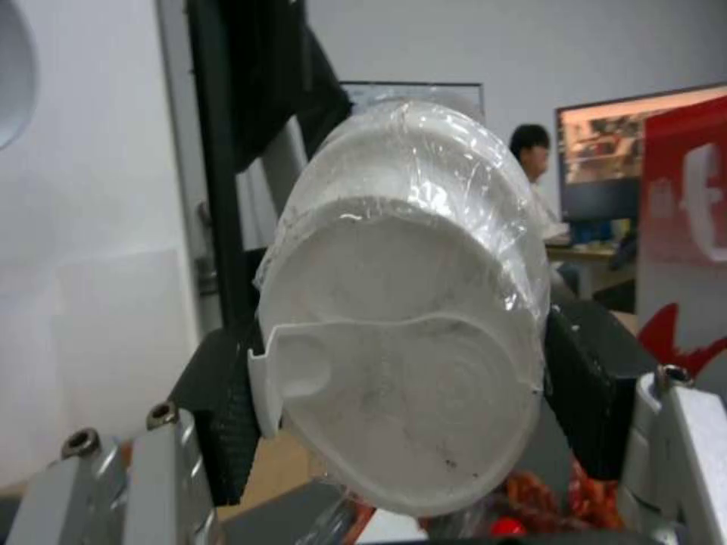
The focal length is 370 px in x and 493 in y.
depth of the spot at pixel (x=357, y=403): 11.1 cm.
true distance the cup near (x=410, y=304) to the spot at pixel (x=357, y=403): 2.9 cm.
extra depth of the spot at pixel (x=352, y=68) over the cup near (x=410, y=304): 246.7 cm.
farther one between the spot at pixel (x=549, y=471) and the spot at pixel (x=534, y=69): The spot at pixel (x=534, y=69).
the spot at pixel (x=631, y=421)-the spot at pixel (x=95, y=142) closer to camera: The spot at pixel (x=631, y=421).
